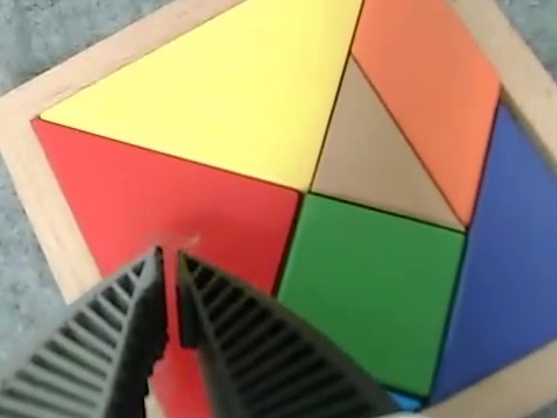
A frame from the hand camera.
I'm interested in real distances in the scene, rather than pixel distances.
What's the as-the-crow-flies distance from the spot at pixel (x=145, y=191) to the spot at pixel (x=435, y=18)? -> 82 mm
Estimate how far from the lens the spot at pixel (x=221, y=102) is. -> 150 mm
distance the spot at pixel (x=221, y=102) and the spot at pixel (x=300, y=271) -> 45 mm
Please determine how far apart the spot at pixel (x=241, y=105) and the spot at pixel (x=173, y=255) are. -> 40 mm
